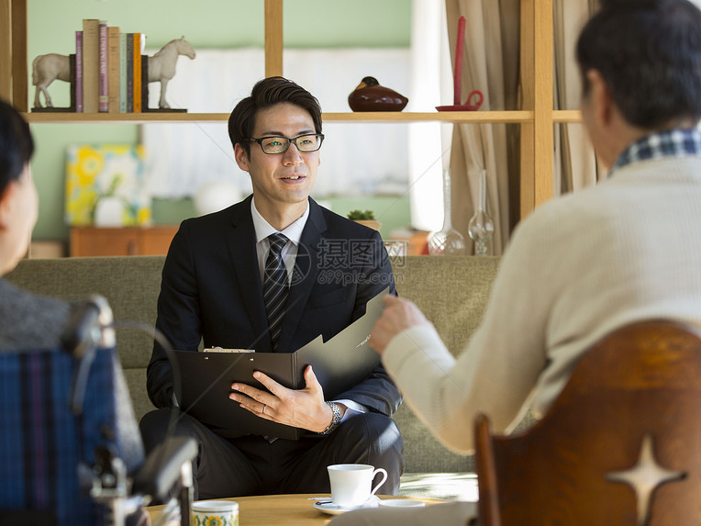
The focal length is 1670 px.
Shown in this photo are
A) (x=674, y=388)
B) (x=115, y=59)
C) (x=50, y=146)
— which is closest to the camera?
(x=674, y=388)

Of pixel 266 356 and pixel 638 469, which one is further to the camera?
pixel 266 356

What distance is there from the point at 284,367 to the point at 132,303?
155 cm

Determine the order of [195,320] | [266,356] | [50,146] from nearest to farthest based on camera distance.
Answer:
1. [266,356]
2. [195,320]
3. [50,146]

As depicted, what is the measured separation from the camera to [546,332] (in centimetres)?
197

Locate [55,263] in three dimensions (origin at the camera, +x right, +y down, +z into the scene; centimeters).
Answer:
(-92, 0, 517)

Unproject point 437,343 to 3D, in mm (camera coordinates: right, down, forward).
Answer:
(119, 110, 2281)

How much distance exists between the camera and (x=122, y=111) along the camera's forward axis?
5587mm

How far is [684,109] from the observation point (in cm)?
197

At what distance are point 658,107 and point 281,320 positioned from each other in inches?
96.6

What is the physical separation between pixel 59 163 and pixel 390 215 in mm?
2397

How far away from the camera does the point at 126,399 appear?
1.92 metres

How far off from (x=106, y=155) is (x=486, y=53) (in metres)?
5.79

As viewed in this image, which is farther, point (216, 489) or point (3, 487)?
point (216, 489)

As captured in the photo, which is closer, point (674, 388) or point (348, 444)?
point (674, 388)

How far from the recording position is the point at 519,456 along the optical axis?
176 cm

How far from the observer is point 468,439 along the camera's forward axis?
2.16 metres

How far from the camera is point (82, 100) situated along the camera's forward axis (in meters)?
5.59

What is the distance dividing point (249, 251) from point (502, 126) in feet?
7.50

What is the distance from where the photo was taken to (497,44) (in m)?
6.42

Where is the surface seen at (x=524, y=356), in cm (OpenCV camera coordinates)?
(21, 11, 199)

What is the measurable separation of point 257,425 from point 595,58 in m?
2.01

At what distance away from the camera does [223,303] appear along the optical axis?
4.36m
